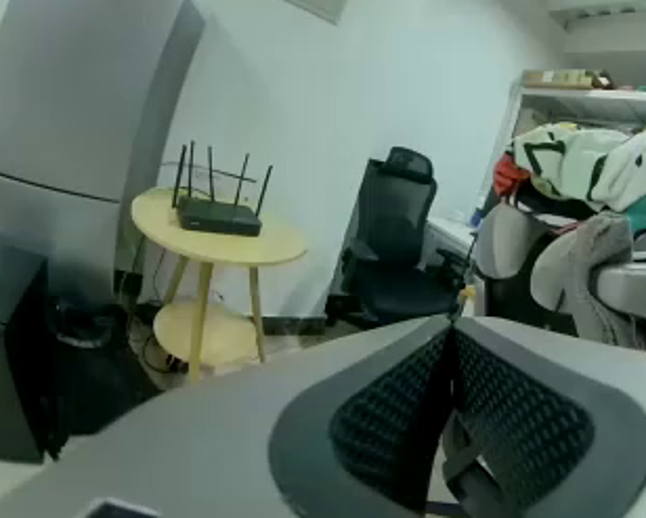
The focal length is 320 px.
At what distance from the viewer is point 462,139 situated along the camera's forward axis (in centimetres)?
198.8

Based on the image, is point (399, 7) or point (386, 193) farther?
point (386, 193)

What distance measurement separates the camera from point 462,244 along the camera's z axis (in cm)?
167.8

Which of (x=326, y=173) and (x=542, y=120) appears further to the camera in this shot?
(x=542, y=120)

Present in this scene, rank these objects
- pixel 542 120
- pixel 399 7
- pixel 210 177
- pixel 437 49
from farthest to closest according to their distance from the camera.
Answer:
pixel 542 120 → pixel 437 49 → pixel 399 7 → pixel 210 177

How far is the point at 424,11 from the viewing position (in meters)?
1.503

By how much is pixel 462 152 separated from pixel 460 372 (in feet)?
7.490

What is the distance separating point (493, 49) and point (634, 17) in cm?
152.2

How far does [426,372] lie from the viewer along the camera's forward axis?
0.095 m

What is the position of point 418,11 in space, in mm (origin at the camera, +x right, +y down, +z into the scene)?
(415, -1301, 1297)

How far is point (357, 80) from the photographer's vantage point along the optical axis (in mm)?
1405

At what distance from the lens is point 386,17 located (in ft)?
4.208

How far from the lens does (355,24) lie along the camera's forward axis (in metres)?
1.270

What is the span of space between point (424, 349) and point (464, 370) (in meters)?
0.017

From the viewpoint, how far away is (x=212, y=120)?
1329 mm

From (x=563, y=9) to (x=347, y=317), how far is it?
306.3 cm

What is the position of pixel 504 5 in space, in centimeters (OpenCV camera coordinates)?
(125.1, -190.6, 159.5)

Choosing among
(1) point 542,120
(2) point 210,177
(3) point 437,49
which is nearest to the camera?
(2) point 210,177

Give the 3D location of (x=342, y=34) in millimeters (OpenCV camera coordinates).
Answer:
(21, -1036, 1283)

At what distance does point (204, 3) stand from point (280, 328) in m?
1.603

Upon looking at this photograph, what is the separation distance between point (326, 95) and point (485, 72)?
134.8cm

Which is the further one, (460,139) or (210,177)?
(460,139)

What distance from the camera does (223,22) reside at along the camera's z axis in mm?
1151
